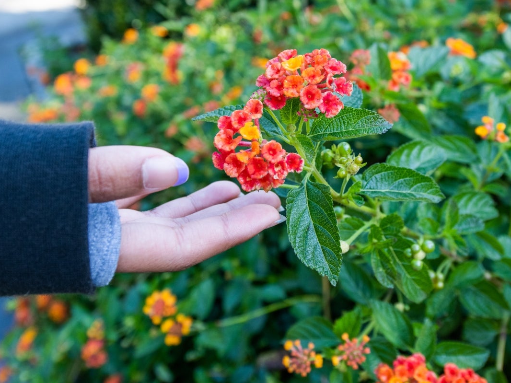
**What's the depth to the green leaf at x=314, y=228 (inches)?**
12.3 inches

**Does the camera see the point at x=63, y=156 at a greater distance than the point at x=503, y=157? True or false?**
False

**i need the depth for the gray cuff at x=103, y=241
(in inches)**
13.0 inches

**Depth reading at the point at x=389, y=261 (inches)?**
13.8 inches

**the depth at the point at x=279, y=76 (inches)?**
12.1 inches

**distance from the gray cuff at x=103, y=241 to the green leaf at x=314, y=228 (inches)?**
4.7 inches

